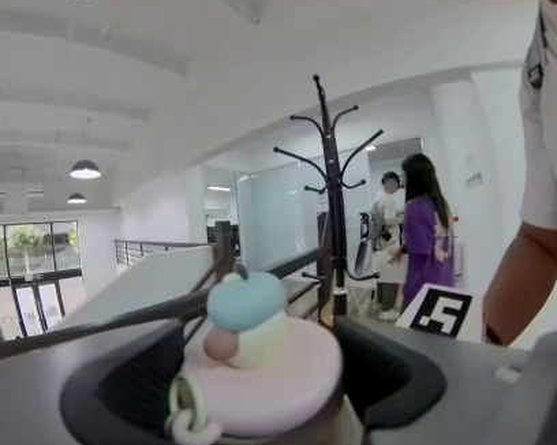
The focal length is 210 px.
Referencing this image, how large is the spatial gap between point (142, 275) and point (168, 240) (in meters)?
2.052

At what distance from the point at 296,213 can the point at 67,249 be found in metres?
6.306

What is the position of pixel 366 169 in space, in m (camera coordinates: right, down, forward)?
(1.465, -0.866, 3.280)

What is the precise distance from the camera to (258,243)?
4.489 metres

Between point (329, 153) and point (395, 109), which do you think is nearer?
point (329, 153)

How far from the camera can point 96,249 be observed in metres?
4.716

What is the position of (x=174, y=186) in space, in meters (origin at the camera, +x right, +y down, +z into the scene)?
(-1.893, -0.671, 3.434)

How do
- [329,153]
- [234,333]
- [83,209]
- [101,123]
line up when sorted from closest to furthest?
1. [234,333]
2. [329,153]
3. [101,123]
4. [83,209]

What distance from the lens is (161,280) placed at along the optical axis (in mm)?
1928

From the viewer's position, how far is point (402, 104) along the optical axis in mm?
2791

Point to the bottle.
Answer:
[272, 423]

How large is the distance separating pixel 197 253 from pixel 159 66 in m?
2.735

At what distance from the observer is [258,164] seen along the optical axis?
428.0cm

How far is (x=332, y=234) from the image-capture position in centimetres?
73.4

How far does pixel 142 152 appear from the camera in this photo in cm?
358.1

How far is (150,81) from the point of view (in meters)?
2.574

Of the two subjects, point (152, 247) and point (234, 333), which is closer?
point (234, 333)

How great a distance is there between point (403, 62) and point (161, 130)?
11.750ft
